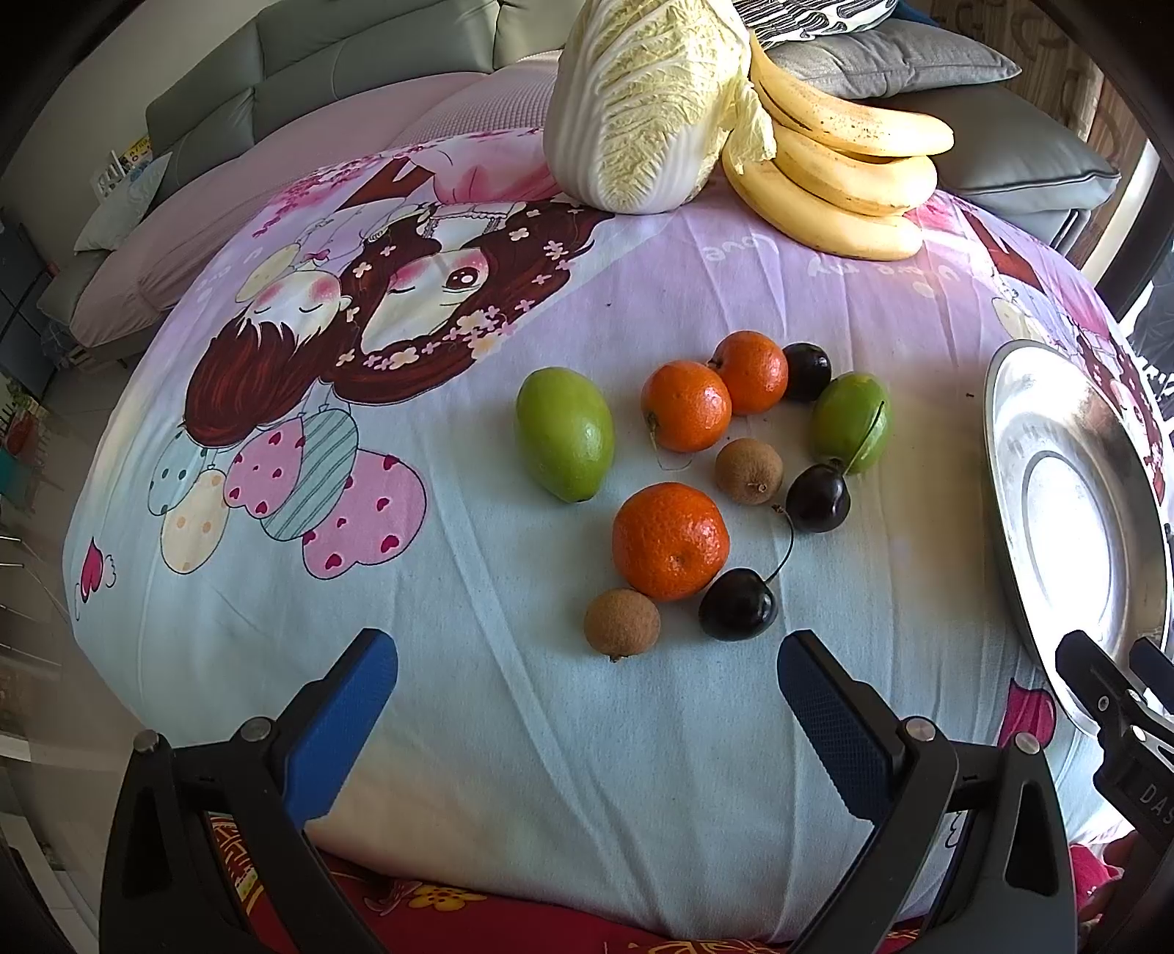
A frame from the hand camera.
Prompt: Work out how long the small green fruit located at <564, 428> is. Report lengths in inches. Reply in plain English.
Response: At its longest, the small green fruit located at <564, 428> measures roughly 2.0 in.

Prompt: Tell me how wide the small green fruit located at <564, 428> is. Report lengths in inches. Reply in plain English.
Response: A gripper closing on the small green fruit located at <564, 428> needs an opening of about 1.4 in.

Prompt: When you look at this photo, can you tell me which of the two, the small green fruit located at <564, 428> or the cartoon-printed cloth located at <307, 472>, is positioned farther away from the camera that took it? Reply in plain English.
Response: Of the small green fruit located at <564, 428> and the cartoon-printed cloth located at <307, 472>, the one sitting further away is the cartoon-printed cloth.

